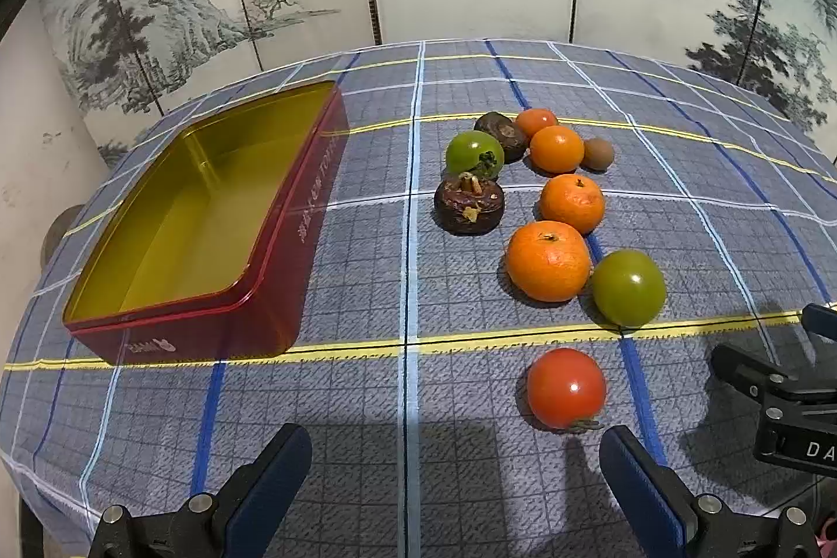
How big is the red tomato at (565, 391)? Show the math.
Actual size ≈ 3.0 cm
Edges: (561, 347), (570, 427)
Size in the image = sqrt((570 - 561)^2 + (427 - 347)^2) = 81 px
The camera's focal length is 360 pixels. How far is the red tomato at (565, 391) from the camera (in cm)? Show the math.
Depth = focal length * actual size / size in the image = 360 * 3.0 / 81 = 13.3 cm
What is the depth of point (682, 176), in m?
0.23
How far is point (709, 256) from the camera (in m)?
0.19
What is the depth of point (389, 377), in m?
0.15
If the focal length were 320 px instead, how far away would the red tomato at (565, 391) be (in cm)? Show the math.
Depth = focal length * actual size / size in the image = 320 * 3.0 / 81 = 11.9 cm
